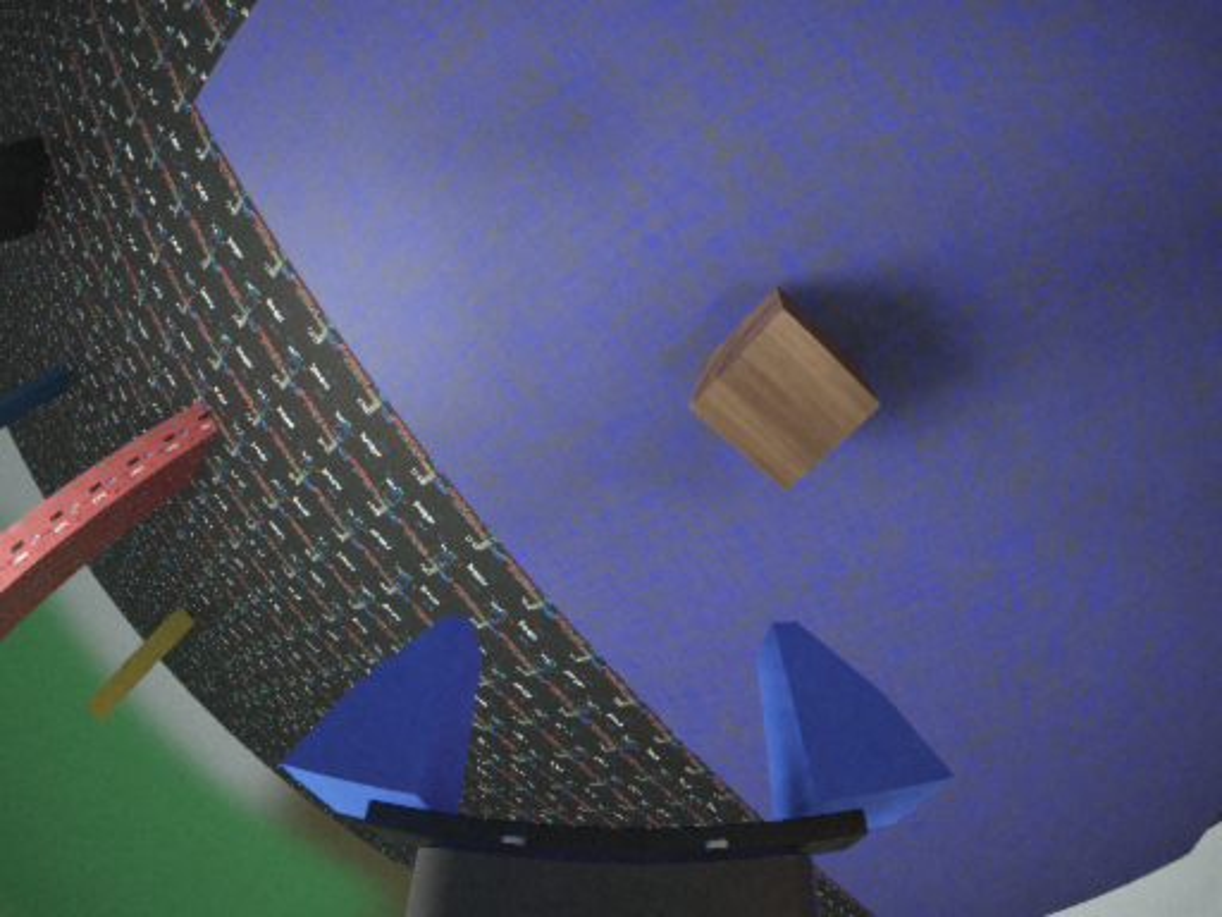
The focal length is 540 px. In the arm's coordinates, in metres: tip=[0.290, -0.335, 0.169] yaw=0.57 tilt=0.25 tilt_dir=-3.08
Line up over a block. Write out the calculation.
Block: at (781, 390)
Going straight down, the gripper lands at: (680, 442)
Offset right in the picture ≈ 0.033 m
Offset up in the picture ≈ 0.042 m
Picture right, in the arm's axes = (cos(yaw), sin(yaw)) = (cos(0.57), sin(0.57)) = (0.842, 0.540)
Picture up, in the arm's axes = (-sin(yaw), cos(yaw)) = (-0.540, 0.842)
Move = offset right · picture right + offset up · picture up = 0.033 · (0.842, 0.540) + 0.042 · (-0.540, 0.842) = (0.005, 0.053) m
Goal = tip + move = (0.290, -0.335) + (0.005, 0.053) = (0.295, -0.282) m
Length of the move = √(0.005² + 0.053²) = 0.053 m
Lined up before the move (within 0.02 m)? 0.053 ≥ 0.02, so no
